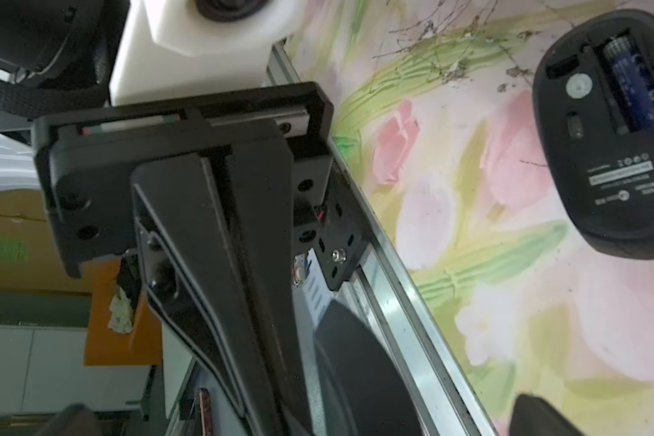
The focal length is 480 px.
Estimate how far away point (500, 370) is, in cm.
26.3
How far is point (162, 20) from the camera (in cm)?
11.1
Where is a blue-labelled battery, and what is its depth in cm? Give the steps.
Position in the image: (635, 87)
Endpoints: (615, 37), (651, 126)
Size in pixels = sqrt((651 - 615)^2 + (126 - 37)^2) = 96 px
Physical size ≈ 3.8 cm
Depth = focal length * physical size / size in pixels = 480 * 3.8 / 96 = 19.0 cm
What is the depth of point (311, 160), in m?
0.18
